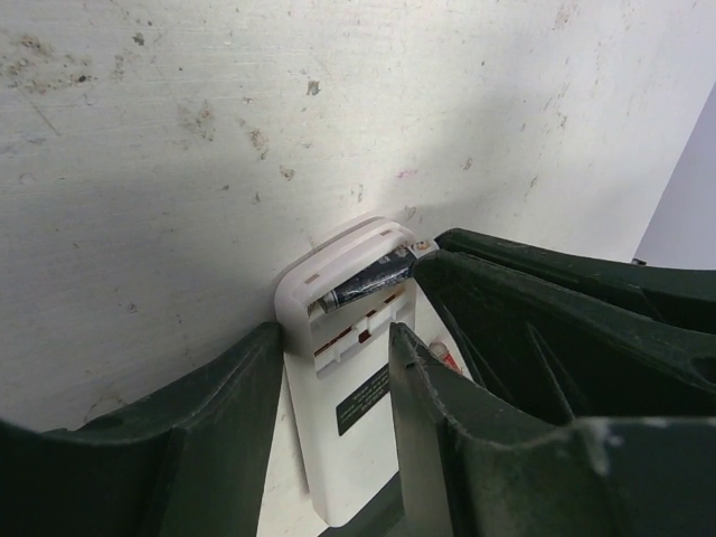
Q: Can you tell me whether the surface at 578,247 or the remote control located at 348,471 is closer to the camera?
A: the remote control located at 348,471
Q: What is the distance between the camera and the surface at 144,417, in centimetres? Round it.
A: 7 centimetres
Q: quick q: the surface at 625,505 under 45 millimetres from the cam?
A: yes
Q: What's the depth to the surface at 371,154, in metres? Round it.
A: 0.15 metres
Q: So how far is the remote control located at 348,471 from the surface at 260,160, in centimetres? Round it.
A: 13 centimetres
